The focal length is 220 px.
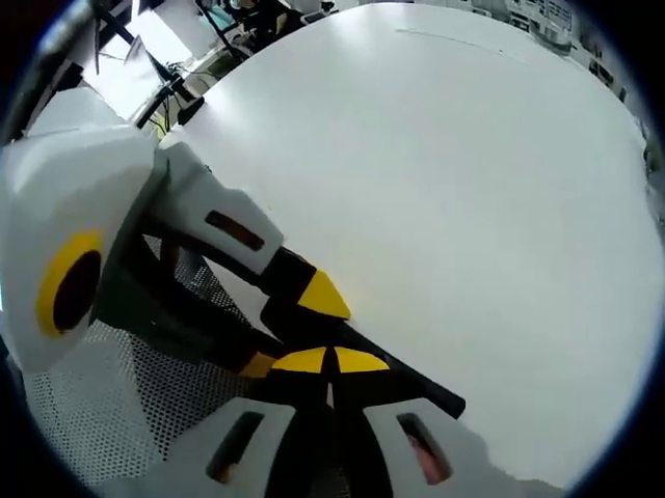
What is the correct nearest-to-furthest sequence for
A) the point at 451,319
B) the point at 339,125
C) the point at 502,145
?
the point at 451,319, the point at 502,145, the point at 339,125

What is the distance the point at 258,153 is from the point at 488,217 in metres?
0.25

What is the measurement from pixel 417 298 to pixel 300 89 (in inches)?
12.57

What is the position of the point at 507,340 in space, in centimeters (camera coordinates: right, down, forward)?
(11.8, 6.1, 10.1)

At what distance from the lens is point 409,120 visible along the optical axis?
0.18m

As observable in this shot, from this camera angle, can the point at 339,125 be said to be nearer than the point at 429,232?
No

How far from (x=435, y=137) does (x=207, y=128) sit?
396 mm

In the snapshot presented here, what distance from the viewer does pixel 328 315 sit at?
128 mm

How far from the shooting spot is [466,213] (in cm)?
13.8

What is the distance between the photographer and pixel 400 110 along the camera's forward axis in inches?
7.49

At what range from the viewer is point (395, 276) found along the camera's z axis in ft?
0.47

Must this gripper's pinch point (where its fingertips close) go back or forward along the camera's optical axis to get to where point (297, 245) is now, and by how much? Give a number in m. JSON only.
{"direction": "forward", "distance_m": 0.045}

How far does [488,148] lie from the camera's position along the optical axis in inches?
5.75

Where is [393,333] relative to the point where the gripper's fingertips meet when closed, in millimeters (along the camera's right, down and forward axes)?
(29, -1, 2)

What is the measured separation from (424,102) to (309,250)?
203 millimetres

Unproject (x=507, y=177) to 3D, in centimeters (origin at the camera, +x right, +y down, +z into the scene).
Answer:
(14.9, -6.0, 13.3)

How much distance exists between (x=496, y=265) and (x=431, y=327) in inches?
2.50

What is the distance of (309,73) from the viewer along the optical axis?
0.28m

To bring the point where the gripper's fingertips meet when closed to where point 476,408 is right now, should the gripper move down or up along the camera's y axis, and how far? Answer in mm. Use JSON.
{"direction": "down", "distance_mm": 51}

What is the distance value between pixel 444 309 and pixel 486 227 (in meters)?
0.07

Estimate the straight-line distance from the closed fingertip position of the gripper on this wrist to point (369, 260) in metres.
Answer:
0.06

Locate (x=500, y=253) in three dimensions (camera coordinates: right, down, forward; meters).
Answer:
(0.119, 0.003, 0.121)

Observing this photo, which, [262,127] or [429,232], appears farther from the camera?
[262,127]

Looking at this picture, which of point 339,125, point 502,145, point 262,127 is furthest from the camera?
point 262,127

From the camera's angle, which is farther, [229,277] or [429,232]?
[229,277]

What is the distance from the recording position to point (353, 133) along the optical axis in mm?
197

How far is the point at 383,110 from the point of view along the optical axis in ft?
0.65
